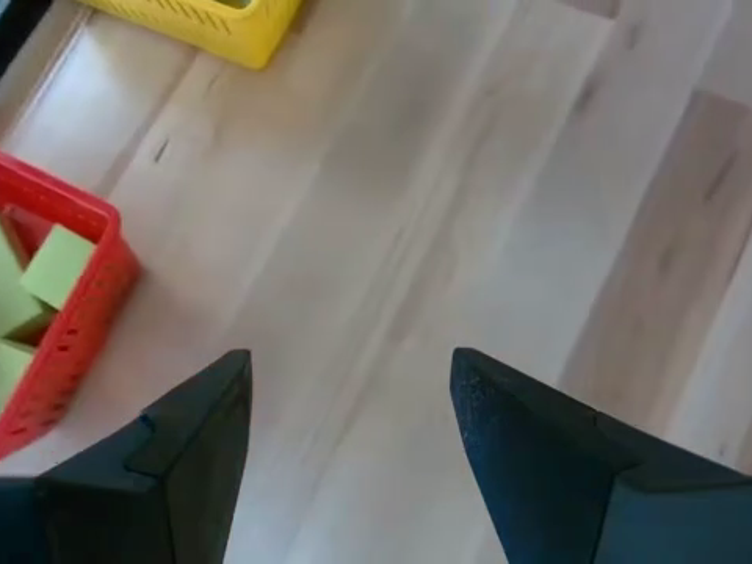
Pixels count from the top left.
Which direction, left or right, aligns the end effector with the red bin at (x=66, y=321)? Left, judging by the image.
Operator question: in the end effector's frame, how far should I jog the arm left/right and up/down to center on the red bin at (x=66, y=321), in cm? You'd move 10.1 cm to the left and 2.1 cm down.
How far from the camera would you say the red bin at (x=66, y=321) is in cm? Approximately 18.7 cm.
